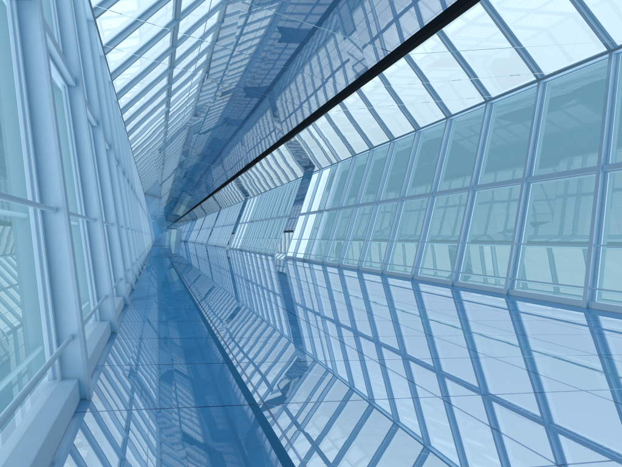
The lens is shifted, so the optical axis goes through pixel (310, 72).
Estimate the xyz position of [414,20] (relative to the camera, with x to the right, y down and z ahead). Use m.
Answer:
(1.34, -0.68, 6.67)

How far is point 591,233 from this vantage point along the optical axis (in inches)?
335

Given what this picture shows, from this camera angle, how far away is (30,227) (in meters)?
14.3

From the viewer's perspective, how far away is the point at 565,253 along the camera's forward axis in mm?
41386

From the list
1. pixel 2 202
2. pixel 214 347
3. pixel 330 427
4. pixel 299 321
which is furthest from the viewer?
pixel 2 202

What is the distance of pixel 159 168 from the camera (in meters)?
27.3

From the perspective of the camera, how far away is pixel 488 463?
206 cm

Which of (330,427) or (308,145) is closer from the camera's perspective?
(330,427)

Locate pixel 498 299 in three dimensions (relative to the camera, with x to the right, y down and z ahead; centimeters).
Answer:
(322, 388, 883)

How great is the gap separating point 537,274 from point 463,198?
28.4 feet

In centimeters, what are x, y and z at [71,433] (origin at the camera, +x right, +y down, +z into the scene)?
(-103, 154, 220)

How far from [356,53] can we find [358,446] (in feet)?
20.2

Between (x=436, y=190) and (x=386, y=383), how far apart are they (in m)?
11.7

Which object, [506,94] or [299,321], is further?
[506,94]

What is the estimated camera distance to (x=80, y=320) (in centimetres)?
274

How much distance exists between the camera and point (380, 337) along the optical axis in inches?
187

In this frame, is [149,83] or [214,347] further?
[149,83]

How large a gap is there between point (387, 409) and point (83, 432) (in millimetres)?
1469

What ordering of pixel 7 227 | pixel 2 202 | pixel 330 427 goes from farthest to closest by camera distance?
pixel 2 202
pixel 7 227
pixel 330 427

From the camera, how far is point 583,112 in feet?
155

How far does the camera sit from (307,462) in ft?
6.57

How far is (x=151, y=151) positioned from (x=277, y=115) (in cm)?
1184

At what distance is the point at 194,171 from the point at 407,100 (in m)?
16.4
